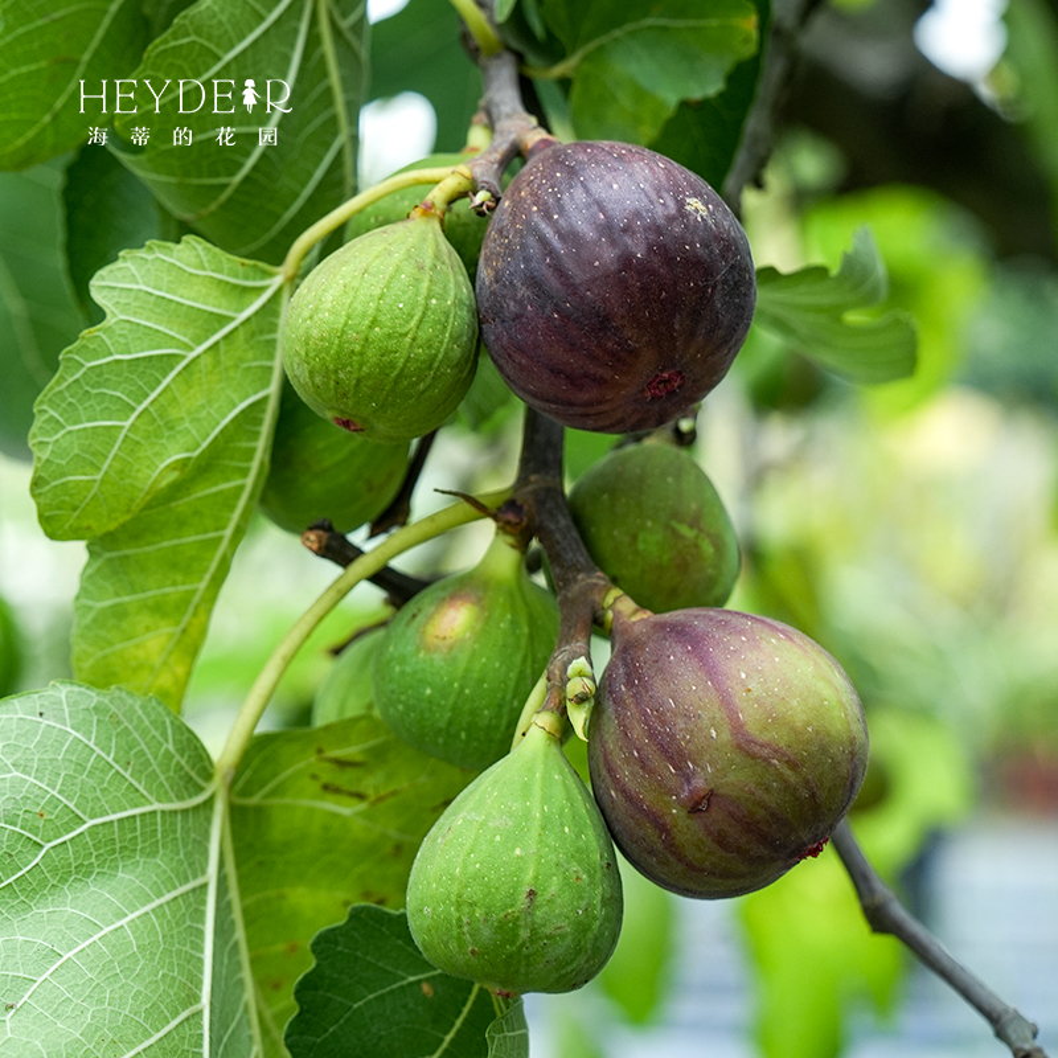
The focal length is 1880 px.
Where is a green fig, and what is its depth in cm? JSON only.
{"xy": [519, 878], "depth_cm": 30.7}
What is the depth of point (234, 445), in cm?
39.5
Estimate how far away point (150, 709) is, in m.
0.375
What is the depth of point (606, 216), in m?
0.317
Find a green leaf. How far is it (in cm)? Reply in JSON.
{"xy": [158, 455], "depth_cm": 38.5}
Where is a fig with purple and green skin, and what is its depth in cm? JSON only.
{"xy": [614, 286], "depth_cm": 31.3}
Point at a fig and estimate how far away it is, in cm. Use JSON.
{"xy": [722, 747], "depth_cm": 30.5}
